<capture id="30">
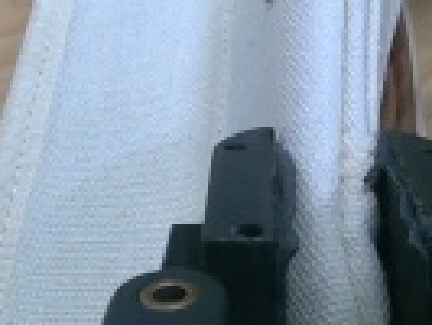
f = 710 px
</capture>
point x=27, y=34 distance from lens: 0.209 m
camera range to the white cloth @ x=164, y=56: 0.204 m
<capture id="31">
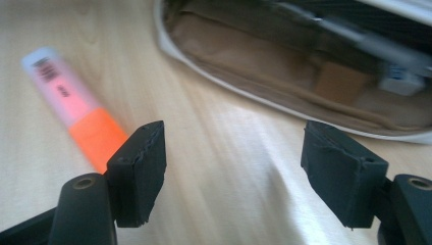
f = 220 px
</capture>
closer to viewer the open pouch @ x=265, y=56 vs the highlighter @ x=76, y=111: The highlighter
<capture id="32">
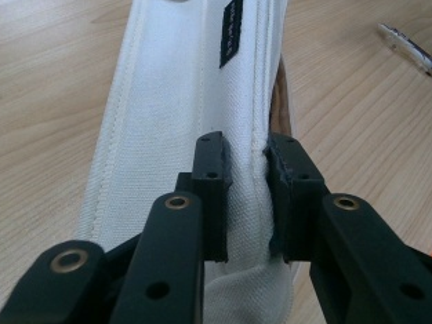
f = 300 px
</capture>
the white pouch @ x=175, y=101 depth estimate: 0.192 m
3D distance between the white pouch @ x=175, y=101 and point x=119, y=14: 0.100 m
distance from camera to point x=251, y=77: 0.124 m
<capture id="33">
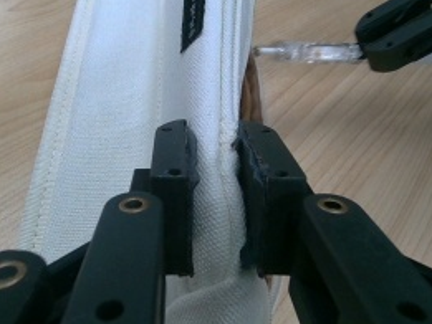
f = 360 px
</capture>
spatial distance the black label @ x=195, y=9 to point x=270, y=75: 0.105 m
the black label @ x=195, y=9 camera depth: 0.155 m
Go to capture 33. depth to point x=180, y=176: 0.082 m
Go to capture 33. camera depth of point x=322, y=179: 0.218 m
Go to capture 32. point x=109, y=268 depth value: 0.067 m
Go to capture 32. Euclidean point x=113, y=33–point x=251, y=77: 0.147 m
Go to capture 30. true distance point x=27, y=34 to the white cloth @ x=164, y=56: 0.040 m
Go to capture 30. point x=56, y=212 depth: 0.180 m
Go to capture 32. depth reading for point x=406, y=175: 0.207 m
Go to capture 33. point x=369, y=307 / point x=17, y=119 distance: 0.188 m
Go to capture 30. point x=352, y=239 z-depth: 0.102 m
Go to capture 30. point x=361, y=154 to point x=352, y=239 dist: 0.017 m
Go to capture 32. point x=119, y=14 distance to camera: 0.234 m
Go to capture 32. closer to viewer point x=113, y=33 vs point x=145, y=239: Point x=145, y=239
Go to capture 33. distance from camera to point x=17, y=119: 0.184 m
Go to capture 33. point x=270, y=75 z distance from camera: 0.249 m
